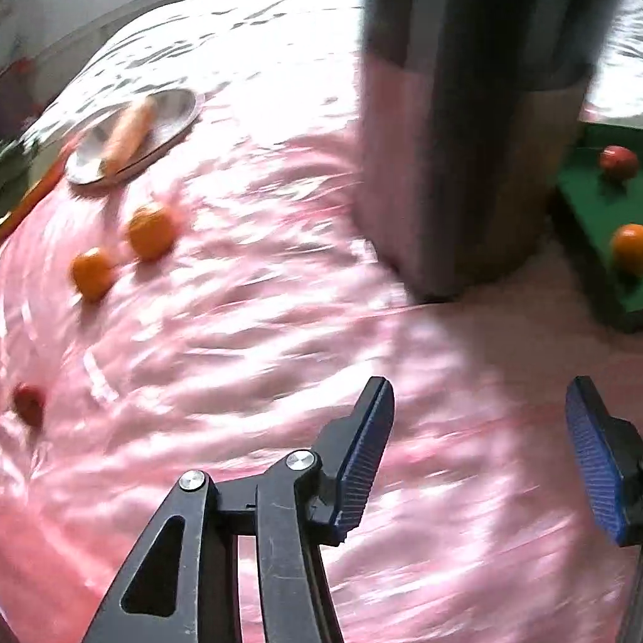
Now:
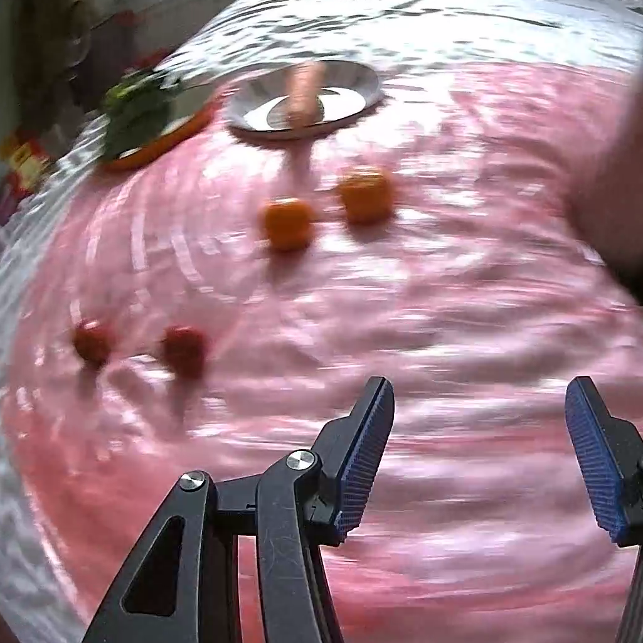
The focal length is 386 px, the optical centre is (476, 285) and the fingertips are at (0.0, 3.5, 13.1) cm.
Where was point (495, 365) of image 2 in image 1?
[222, 395]
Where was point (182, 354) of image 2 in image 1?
[26, 407]
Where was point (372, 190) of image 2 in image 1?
[149, 228]
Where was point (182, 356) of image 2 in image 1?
[26, 409]
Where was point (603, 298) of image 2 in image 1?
[363, 302]
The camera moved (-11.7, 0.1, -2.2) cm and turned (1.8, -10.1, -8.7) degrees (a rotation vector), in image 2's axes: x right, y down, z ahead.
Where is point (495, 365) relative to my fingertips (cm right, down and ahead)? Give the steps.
In image 1: (222, 395)
Lens distortion: too large to triangulate
Depth by eye ≈ 20.5 cm
Right of the camera = (x - centre x) · depth / focal length = (495 - 476) · 20.5 / 386 = 1.0 cm
Down from the camera = (y - centre y) · depth / focal length = (365 - 285) · 20.5 / 386 = 4.2 cm
Offset = (right, down, depth) - fingertips = (1.0, 4.2, 20.5) - (0.0, 3.5, 13.1) = (1.0, 0.7, 7.4) cm
Between the fingers? no
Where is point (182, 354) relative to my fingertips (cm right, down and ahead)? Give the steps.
In image 1: (26, 407)
Lens distortion: too large to triangulate
Depth by eye ≈ 17.7 cm
Right of the camera ≈ -17.4 cm
Down from the camera ≈ 4.1 cm
Offset = (right, down, depth) - fingertips = (-17.4, 4.1, 17.7) - (0.0, 3.5, 13.1) = (-17.4, 0.6, 4.6) cm
Between the fingers? no
